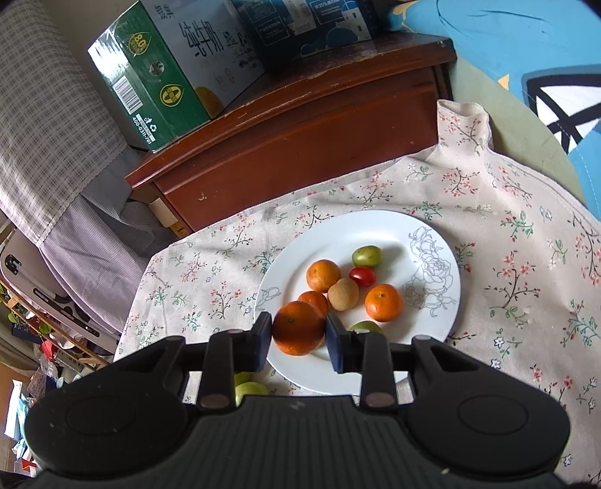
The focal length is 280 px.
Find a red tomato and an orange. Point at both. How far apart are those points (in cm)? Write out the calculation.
Red tomato: pixel (364, 275), depth ≈ 25.4 cm
Orange: pixel (385, 304), depth ≈ 21.7 cm
Offset in the image plane ≈ 2.3 cm
Depth offset = 25.4 - 21.7 = 3.7 cm
Straight-line distance = sqrt(offset in the image plane^2 + depth offset^2) = sqrt(2.3^2 + 3.7^2) = 4.4 cm
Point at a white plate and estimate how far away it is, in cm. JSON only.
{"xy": [420, 265], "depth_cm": 24.8}
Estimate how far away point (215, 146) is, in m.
0.344
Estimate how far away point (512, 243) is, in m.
0.220
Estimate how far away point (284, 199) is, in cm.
40.5
